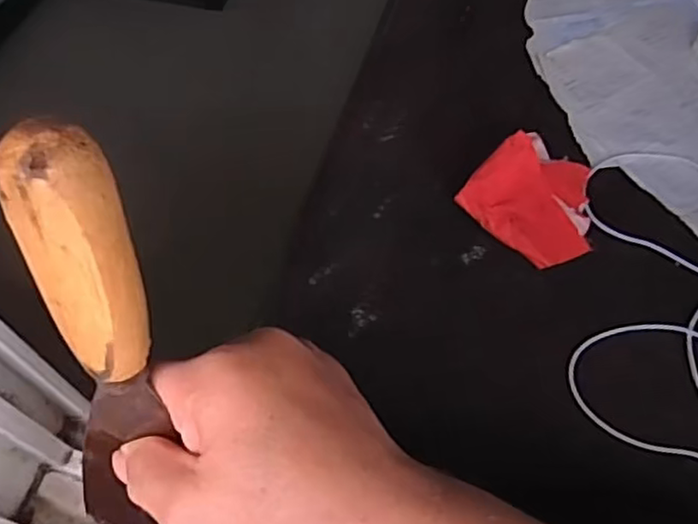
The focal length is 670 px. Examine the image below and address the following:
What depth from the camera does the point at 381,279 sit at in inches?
22.11

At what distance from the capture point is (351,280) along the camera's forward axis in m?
0.55

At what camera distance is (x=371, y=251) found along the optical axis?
1.872ft

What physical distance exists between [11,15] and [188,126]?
56.4cm

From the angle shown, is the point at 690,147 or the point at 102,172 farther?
the point at 690,147

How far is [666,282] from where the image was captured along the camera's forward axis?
0.54 m

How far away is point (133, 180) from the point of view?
1.99 metres

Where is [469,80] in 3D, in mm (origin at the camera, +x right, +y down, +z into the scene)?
(121, -181, 671)

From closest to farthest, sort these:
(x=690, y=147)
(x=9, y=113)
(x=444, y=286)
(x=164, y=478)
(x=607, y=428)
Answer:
(x=164, y=478)
(x=607, y=428)
(x=444, y=286)
(x=690, y=147)
(x=9, y=113)

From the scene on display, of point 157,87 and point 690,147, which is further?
point 157,87

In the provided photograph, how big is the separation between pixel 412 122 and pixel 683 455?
364 millimetres

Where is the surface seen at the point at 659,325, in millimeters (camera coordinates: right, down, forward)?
(243, 50, 523)

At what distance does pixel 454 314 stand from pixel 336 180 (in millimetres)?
164

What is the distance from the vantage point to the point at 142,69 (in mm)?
1947

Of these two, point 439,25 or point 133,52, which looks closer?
point 439,25

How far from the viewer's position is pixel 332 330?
0.54 meters

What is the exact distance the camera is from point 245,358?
0.20 m

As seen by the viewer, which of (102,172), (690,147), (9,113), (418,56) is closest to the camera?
(102,172)

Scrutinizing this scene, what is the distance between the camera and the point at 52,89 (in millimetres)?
1886

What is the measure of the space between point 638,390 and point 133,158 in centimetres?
174.2

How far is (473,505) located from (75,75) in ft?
6.51

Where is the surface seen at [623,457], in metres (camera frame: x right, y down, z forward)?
(0.194, 0.138, 0.473)

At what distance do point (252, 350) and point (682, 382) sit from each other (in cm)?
41.5
